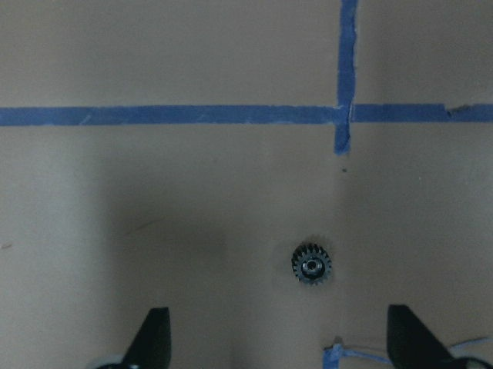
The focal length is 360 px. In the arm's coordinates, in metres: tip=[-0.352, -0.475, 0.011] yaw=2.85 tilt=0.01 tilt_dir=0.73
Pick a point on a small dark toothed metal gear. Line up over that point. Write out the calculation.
Small dark toothed metal gear: pixel (310, 260)
Where the gripper would land: (270, 272)
Offset right in the image ≈ 0.022 m
Offset up in the image ≈ 0.009 m
Image right, in the arm's axes = (cos(yaw), sin(yaw)) = (cos(2.85), sin(2.85)) = (-0.958, 0.287)
Image up, in the arm's axes = (-sin(yaw), cos(yaw)) = (-0.287, -0.958)
Move = offset right * image right + offset up * image up = 0.022 * (-0.958, 0.287) + 0.009 * (-0.287, -0.958) = (-0.024, -0.002) m
Target = tip + move = (-0.352, -0.475) + (-0.024, -0.002) = (-0.376, -0.477) m
Distance to move = sqrt((-0.024)^2 + (-0.002)^2) = 0.024 m
Lined up before the move (within 0.02 m)? 0.024 >= 0.02, so no
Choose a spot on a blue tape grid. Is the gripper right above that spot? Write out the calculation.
Blue tape grid: pixel (347, 113)
Where the gripper would land: (270, 272)
Offset right in the image ≈ 0.043 m
Offset up in the image ≈ 0.091 m
Image right, in the arm's axes = (cos(yaw), sin(yaw)) = (cos(2.85), sin(2.85)) = (-0.958, 0.287)
Image up, in the arm's axes = (-sin(yaw), cos(yaw)) = (-0.287, -0.958)
Move = offset right * image right + offset up * image up = 0.043 * (-0.958, 0.287) + 0.091 * (-0.287, -0.958) = (-0.067, -0.075) m
Target = tip + move = (-0.352, -0.475) + (-0.067, -0.075) = (-0.419, -0.550) m
Distance to move = sqrt((-0.067)^2 + (-0.075)^2) = 0.101 m
Lined up (within 0.02 m)? 0.101 >= 0.02, so no
